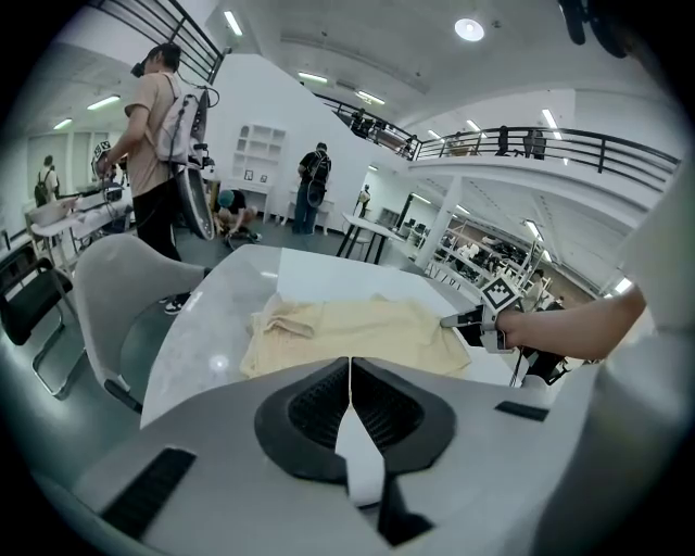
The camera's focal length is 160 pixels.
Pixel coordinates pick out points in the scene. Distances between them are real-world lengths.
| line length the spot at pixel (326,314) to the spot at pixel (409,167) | 634 cm |
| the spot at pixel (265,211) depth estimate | 299 cm |
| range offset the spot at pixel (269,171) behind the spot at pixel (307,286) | 252 cm |
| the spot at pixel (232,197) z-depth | 178 cm |
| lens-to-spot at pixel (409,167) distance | 488 cm |
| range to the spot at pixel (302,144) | 281 cm |
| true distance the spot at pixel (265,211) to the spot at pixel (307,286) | 328 cm |
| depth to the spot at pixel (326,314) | 35 cm |
